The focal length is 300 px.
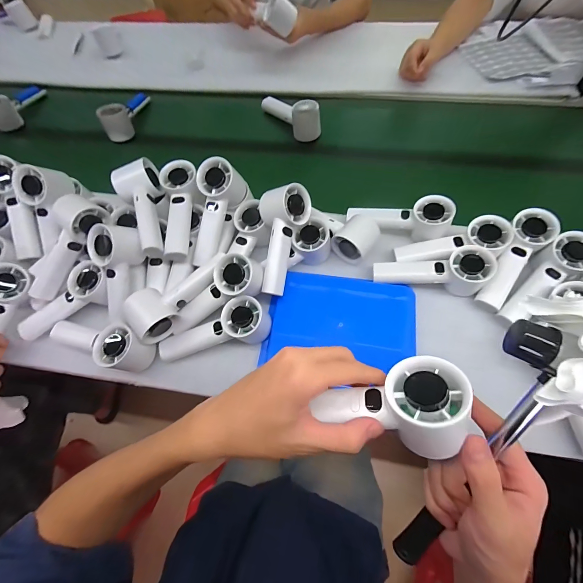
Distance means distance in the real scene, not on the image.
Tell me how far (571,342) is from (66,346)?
1.885 feet

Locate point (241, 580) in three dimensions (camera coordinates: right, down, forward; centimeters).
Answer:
(-5.9, 34.1, 35.0)

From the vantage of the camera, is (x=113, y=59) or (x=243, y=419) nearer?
(x=243, y=419)

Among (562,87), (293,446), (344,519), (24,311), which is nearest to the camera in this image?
(293,446)

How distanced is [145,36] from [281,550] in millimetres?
1181

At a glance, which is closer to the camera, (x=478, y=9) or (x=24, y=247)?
(x=24, y=247)

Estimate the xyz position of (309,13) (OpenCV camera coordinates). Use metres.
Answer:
(0.042, -0.652, 0.695)

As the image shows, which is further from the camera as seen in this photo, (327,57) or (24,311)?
(327,57)

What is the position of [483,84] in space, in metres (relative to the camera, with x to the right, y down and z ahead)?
(0.420, -0.454, 0.650)

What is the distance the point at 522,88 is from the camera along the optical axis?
24.70 inches

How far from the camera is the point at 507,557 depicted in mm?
205

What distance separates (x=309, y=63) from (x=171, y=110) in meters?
0.411

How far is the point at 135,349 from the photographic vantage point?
388 mm

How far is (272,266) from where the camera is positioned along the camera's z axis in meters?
0.413

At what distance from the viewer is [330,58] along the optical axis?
82.4 centimetres

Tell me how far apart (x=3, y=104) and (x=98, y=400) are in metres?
0.782

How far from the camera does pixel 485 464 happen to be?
0.209 metres

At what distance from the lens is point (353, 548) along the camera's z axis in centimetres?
38.4

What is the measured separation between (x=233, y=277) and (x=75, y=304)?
248 millimetres

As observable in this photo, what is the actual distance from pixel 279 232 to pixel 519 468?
0.345 m

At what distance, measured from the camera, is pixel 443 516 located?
0.795 ft

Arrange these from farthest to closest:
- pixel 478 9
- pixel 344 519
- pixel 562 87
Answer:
pixel 478 9 → pixel 562 87 → pixel 344 519

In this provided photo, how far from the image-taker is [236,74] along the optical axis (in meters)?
0.815
